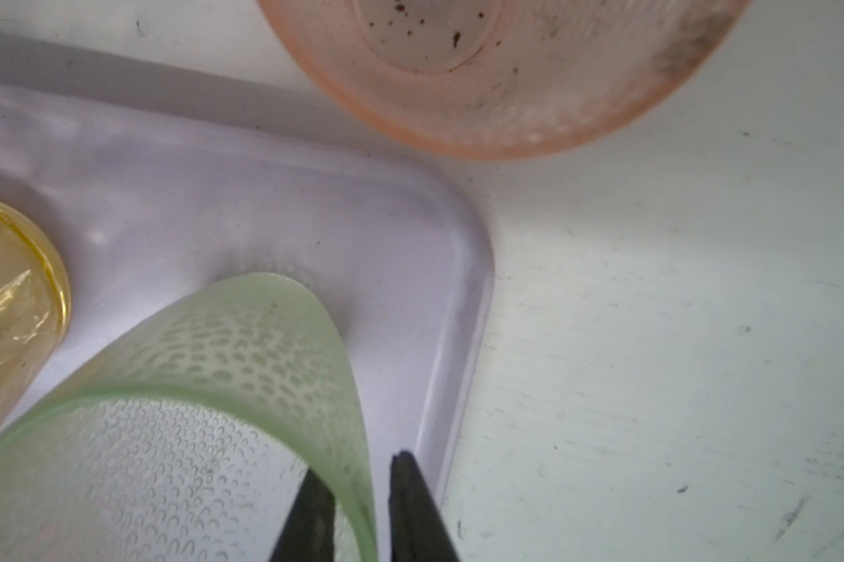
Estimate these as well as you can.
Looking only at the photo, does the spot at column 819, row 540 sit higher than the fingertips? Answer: No.
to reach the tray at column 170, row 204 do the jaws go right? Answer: No.
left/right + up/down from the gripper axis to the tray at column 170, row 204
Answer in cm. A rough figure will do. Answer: Left 6 cm, up 3 cm.
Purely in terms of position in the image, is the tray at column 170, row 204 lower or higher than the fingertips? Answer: Higher.
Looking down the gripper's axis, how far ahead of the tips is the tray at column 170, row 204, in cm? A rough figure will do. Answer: Approximately 7 cm.
